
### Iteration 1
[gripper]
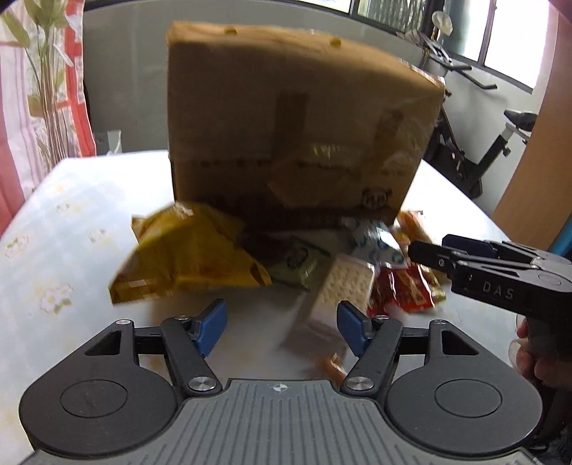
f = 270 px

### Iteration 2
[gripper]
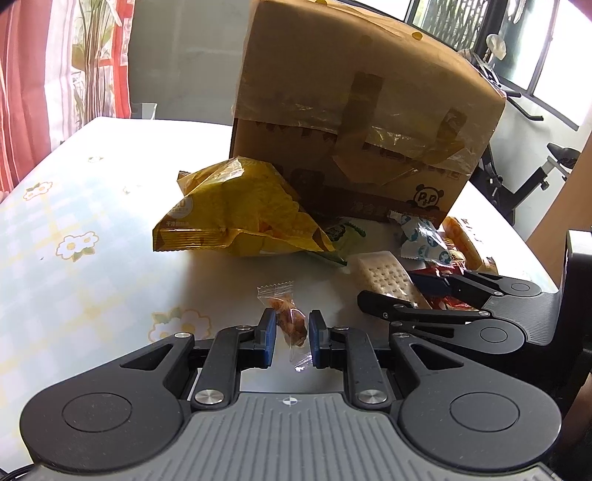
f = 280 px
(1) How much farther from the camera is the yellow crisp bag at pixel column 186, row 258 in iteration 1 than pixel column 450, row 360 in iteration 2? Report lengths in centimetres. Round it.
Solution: 12 cm
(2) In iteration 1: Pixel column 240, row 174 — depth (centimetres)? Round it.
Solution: 26 cm
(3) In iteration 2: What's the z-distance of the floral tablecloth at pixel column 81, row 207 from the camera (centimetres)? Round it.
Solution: 23 cm
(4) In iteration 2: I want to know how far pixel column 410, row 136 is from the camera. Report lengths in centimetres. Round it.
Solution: 25 cm
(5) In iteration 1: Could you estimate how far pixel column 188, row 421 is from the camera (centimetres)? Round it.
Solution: 5 cm
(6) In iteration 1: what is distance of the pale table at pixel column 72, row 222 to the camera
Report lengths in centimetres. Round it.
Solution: 29 cm
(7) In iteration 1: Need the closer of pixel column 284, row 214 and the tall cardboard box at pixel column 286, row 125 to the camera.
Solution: the tall cardboard box at pixel column 286, row 125
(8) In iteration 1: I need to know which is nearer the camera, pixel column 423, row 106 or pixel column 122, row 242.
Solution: pixel column 423, row 106
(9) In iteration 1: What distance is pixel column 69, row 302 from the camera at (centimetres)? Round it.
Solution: 20 cm
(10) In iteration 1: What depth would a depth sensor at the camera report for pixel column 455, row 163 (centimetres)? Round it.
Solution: 124 cm
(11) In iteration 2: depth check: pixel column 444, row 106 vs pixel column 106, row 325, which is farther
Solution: pixel column 444, row 106
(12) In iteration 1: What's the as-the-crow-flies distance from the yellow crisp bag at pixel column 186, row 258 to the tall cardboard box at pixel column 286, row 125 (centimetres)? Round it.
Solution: 15 cm
